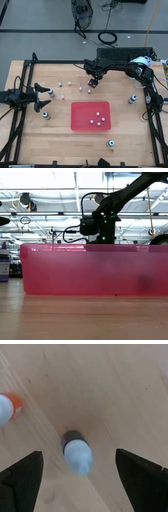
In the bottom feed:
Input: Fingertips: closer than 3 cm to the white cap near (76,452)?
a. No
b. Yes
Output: b.
